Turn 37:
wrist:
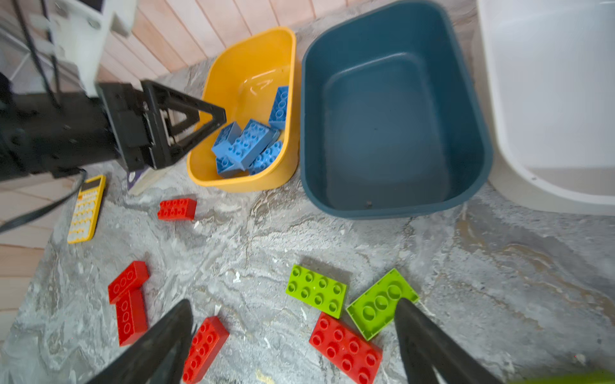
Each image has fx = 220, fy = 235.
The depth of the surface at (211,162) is 13.6 inches.
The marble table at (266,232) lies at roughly 11.8 inches from the camera.
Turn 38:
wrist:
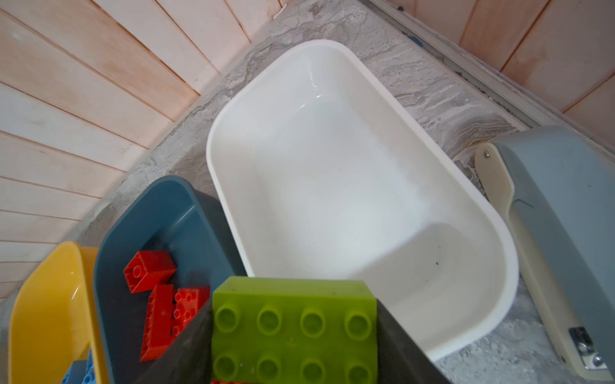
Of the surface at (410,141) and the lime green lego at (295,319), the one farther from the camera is the surface at (410,141).
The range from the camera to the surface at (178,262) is 11.1 inches.
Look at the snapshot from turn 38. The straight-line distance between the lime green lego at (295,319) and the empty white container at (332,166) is 6.8 inches.
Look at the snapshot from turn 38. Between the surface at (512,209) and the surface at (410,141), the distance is 3.3 inches.
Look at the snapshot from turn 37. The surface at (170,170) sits 16.9 inches from the camera.
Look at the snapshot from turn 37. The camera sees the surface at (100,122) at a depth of 6.8 inches.
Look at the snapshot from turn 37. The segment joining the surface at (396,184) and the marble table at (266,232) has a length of 7.0 inches.
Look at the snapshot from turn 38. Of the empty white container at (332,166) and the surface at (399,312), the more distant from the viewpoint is the empty white container at (332,166).
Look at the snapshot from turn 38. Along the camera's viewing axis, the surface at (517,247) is 6.2 inches out.
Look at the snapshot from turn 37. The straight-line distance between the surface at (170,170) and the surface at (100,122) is 10.7 inches.
